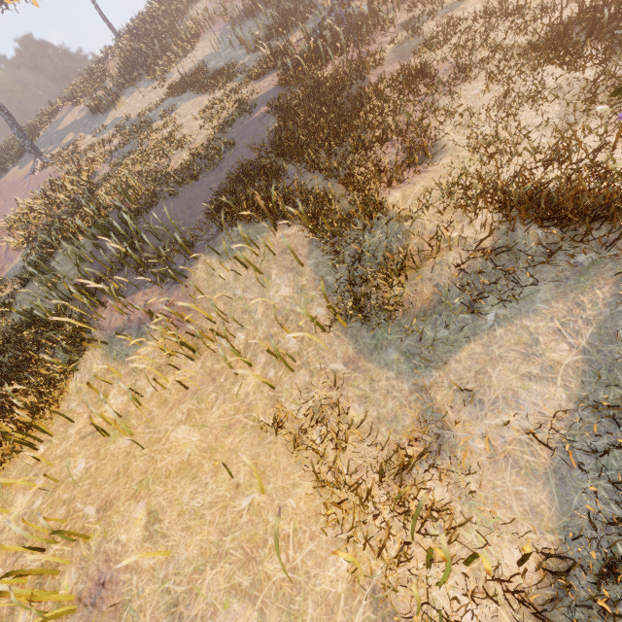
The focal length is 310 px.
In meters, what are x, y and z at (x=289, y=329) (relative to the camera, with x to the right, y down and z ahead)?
(-0.51, 0.44, 7.26)

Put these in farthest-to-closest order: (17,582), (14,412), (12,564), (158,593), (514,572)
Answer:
(14,412) → (12,564) → (17,582) → (158,593) → (514,572)

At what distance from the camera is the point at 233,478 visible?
5309 millimetres

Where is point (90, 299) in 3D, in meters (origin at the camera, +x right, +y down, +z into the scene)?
(-6.88, -0.35, 9.72)

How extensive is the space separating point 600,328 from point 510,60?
8.46 metres

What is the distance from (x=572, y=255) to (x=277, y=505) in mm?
5944

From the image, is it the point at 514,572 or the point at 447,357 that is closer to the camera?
the point at 514,572

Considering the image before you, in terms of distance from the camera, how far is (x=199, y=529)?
4.68 meters

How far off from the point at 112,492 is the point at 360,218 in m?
7.45

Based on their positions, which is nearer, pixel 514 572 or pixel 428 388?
pixel 514 572

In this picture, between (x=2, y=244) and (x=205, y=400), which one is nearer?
(x=205, y=400)

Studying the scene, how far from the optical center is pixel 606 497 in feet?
12.7

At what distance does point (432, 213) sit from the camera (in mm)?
6449

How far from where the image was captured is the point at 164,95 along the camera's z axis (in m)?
20.7

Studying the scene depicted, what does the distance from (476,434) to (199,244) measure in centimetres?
841

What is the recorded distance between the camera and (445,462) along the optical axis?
15.6 feet

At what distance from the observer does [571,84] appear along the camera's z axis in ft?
24.6

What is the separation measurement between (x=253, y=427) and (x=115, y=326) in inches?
214

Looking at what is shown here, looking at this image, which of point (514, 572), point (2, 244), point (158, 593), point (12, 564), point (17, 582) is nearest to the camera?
point (514, 572)

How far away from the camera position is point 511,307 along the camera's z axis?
5203 mm

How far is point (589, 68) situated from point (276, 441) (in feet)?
36.7

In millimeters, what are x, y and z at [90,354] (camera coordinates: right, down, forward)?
(-6099, 1198, 8617)

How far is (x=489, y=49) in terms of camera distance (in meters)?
9.32
